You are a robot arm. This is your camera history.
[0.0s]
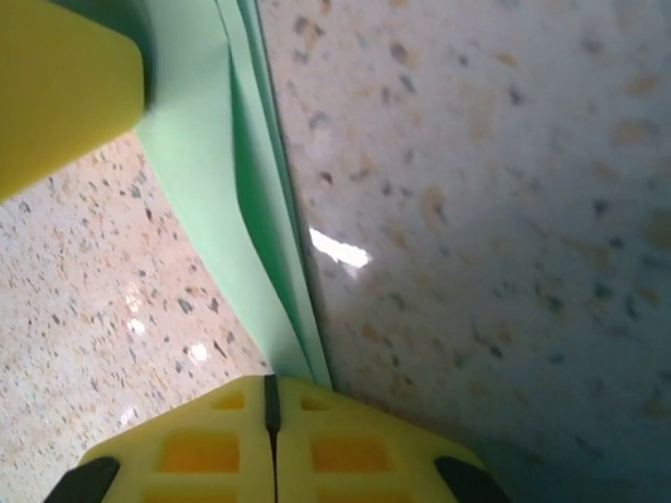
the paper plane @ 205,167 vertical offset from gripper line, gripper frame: Up 42 millimetres.
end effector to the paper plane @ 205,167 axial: 14 millimetres.
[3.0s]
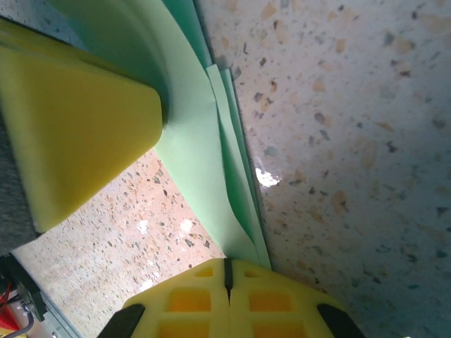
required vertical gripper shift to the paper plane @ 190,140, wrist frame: Up 45 millimetres.
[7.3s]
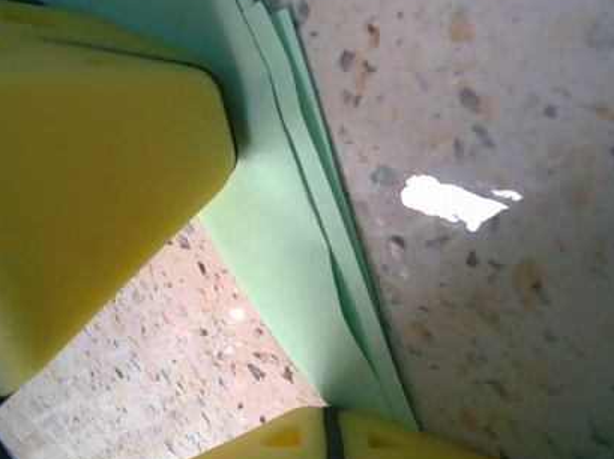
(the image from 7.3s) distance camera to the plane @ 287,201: 80 millimetres.
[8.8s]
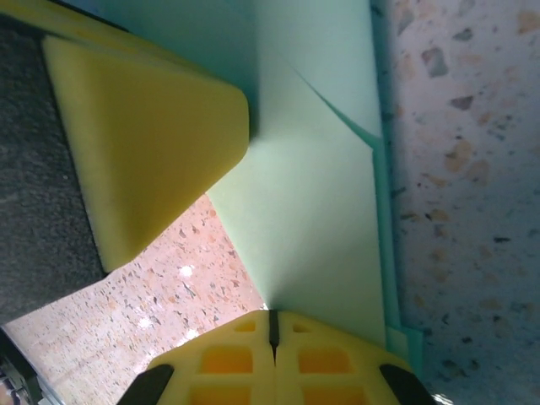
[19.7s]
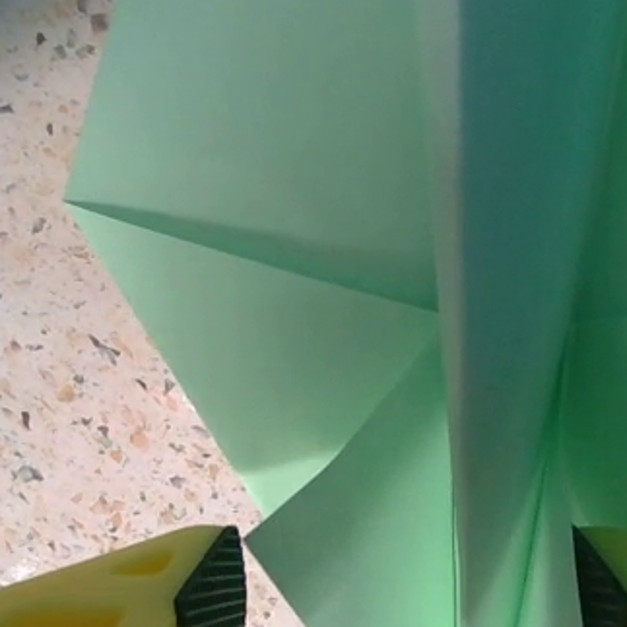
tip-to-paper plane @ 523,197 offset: Right 15 millimetres, up 41 millimetres and forward 19 millimetres.
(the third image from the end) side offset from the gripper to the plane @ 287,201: Left 8 millimetres.
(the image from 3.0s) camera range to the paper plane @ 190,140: 81 millimetres.
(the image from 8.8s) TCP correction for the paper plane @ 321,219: Right 10 millimetres and up 37 millimetres.
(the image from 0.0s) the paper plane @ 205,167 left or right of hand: Left.
